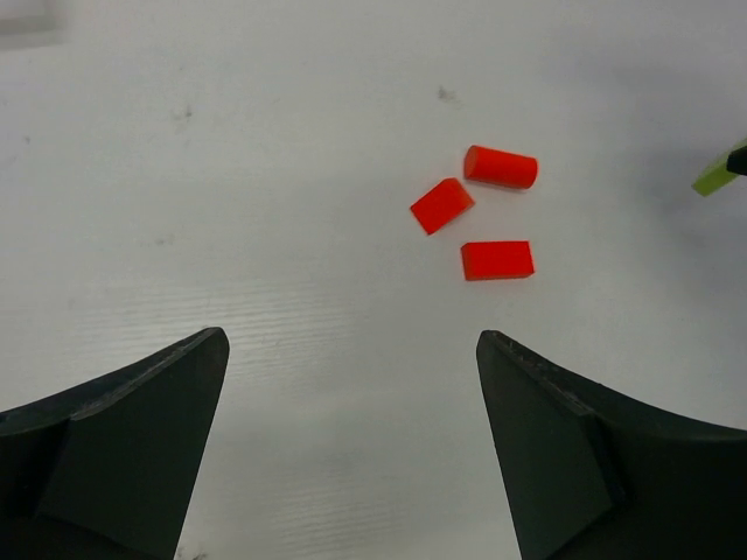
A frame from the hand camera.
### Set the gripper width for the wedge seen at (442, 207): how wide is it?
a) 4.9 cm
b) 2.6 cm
b)

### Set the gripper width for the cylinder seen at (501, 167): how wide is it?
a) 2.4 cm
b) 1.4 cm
a)

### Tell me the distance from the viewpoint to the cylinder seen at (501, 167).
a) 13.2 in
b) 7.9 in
a)

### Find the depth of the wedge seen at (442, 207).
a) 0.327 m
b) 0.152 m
a)

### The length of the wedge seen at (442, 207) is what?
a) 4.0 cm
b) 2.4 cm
a)

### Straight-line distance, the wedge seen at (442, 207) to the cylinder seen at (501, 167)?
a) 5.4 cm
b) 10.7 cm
a)

